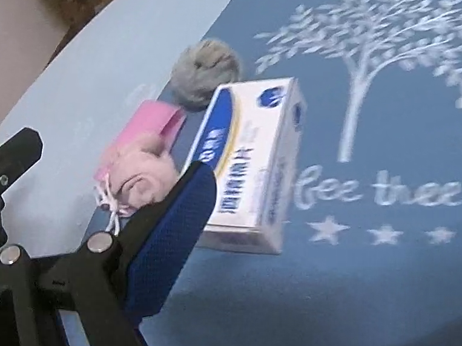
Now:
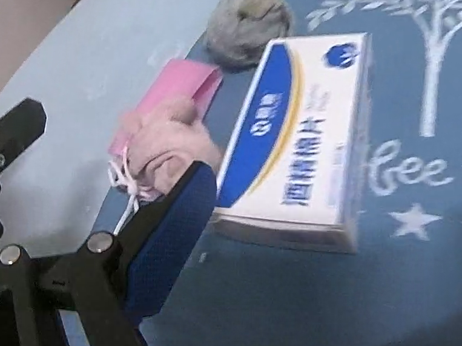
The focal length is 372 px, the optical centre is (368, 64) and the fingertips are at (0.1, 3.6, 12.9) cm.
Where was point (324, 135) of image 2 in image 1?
[251, 161]
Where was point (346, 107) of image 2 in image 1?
[270, 139]
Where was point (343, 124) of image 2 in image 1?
[266, 152]
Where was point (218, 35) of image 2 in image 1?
[180, 81]
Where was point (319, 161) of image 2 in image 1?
[246, 181]
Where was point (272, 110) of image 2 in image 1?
[216, 142]
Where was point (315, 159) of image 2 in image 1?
[243, 179]
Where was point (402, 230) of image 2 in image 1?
[318, 236]
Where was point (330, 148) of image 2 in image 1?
[255, 170]
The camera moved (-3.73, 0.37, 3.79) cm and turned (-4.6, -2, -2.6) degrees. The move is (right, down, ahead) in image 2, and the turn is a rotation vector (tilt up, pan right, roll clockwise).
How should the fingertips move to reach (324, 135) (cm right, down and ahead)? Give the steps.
In image 1: (251, 161)
Lens distortion: too large to triangulate
Depth by eye ≈ 14.4 cm
Right of the camera = (x - centre x) × depth / focal length = (324 - 368) × 14.4 / 372 = -1.7 cm
Down from the camera = (y - centre y) × depth / focal length = (135 - 64) × 14.4 / 372 = 2.7 cm
Offset = (right, down, depth) - fingertips = (-1.7, 2.7, 14.4) - (0.1, 3.6, 12.9) = (-1.8, -0.9, 1.5) cm
Is that point where the fingertips would close? no
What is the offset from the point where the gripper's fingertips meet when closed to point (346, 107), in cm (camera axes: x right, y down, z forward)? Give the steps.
In image 1: (270, 139)
Lens distortion: too large to triangulate
Depth by eye ≈ 15.3 cm
Right of the camera = (x - centre x) × depth / focal length = (346 - 368) × 15.3 / 372 = -0.9 cm
Down from the camera = (y - centre y) × depth / focal length = (107 - 64) × 15.3 / 372 = 1.8 cm
Offset = (right, down, depth) - fingertips = (-0.9, 1.8, 15.3) - (0.1, 3.6, 12.9) = (-1.0, -1.8, 2.4) cm
Is that point where the fingertips would close? no
